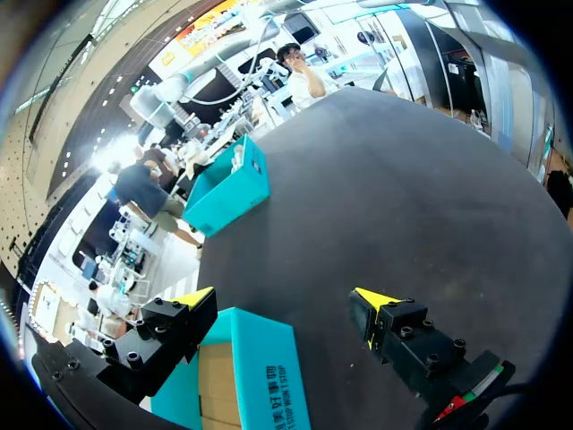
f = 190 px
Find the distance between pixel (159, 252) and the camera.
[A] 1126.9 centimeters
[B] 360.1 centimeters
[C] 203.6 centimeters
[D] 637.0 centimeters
B
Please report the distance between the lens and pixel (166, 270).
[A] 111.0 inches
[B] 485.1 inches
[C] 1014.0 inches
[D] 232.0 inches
A
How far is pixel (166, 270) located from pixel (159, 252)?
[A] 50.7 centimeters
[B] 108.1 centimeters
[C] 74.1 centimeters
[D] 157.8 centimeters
B
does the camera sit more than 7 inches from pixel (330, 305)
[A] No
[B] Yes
B
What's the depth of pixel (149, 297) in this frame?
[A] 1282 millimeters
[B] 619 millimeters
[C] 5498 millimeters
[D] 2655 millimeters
D
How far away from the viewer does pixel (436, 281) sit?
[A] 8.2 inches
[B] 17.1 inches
A
